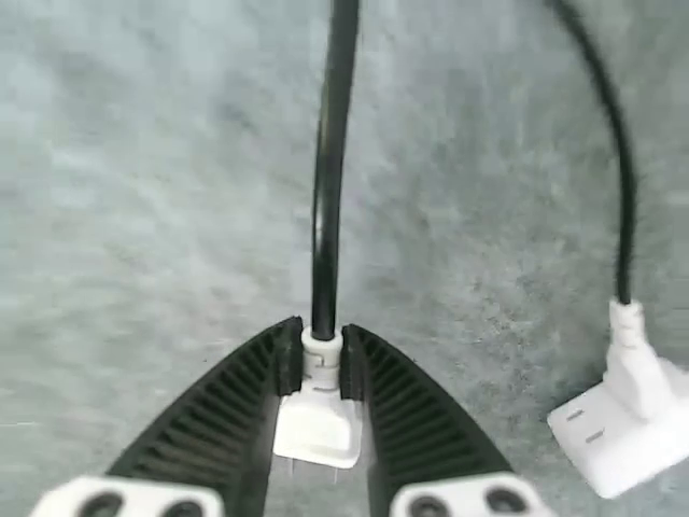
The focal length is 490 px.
the surface at (390, 281) camera depth: 17.4 cm.
the surface at (148, 483) depth value: 7.6 cm.
the surface at (204, 143) z-depth: 15.6 cm.
